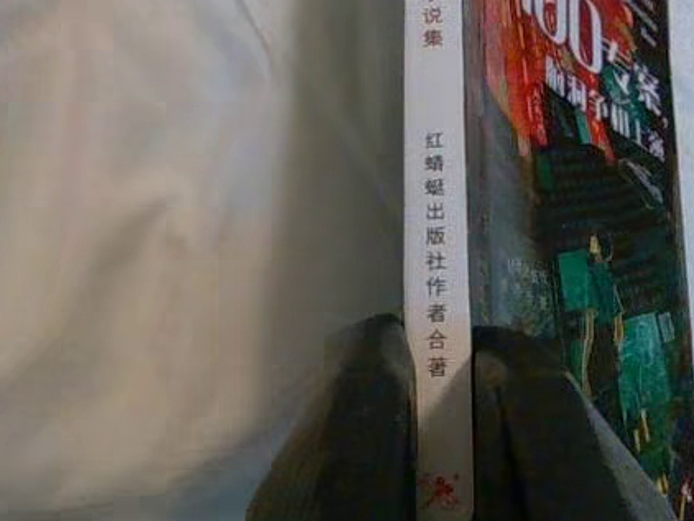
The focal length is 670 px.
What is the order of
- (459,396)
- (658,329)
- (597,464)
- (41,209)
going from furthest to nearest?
1. (658,329)
2. (41,209)
3. (459,396)
4. (597,464)

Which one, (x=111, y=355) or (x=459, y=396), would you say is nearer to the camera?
(x=459, y=396)

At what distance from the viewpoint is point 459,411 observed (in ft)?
0.285

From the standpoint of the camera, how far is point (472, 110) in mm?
107

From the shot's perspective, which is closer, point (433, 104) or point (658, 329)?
point (433, 104)

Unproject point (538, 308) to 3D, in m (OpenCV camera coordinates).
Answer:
(0.044, 0.011, 0.151)

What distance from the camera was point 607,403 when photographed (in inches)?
6.47

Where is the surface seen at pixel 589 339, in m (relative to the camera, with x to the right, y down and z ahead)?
(0.060, 0.019, 0.161)

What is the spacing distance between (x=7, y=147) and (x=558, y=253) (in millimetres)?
122

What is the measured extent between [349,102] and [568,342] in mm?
80

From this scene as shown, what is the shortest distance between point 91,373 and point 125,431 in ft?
0.046

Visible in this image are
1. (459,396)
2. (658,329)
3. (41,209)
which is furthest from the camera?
(658,329)

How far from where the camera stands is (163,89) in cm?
15.3

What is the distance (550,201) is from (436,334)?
0.082 metres

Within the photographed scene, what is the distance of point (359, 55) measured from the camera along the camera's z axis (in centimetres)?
17.6

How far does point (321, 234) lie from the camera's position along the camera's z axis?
16.0 cm

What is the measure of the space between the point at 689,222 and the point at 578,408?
166mm

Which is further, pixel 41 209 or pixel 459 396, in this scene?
pixel 41 209

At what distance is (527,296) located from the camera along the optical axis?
0.150m

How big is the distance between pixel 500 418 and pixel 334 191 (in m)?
0.099

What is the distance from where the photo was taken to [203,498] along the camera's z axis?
5.86 inches

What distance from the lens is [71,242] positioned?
139 mm

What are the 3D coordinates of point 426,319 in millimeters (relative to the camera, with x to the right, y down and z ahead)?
(11, 8, 93)
